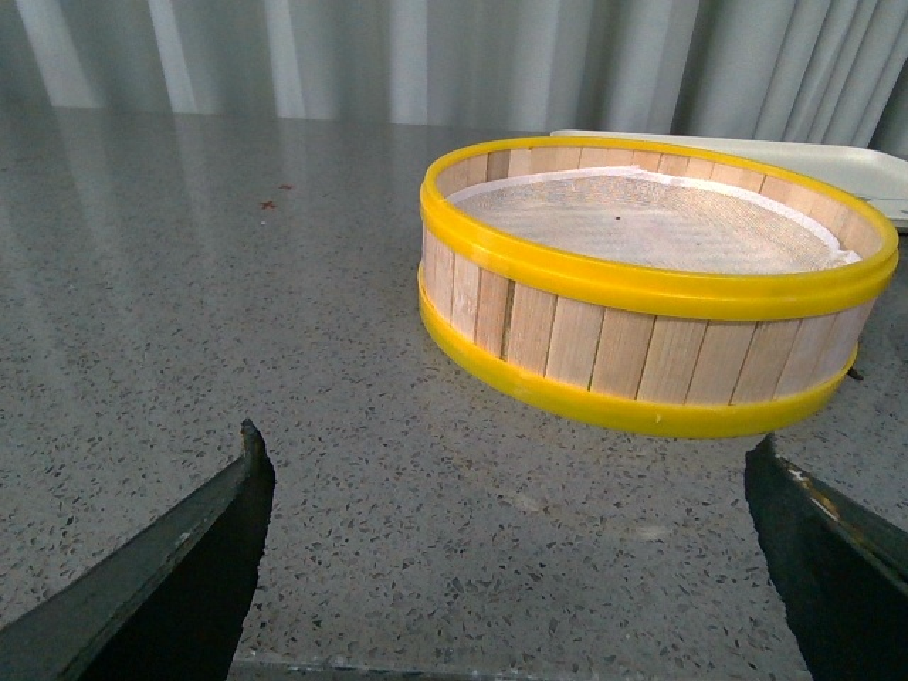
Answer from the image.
Tell me which way, left or right, the TCP should go for the steamer basket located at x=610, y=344.
right
Along the gripper's axis, how far is the steamer basket ahead of the jaws (centimetres)? Number only.
10.0
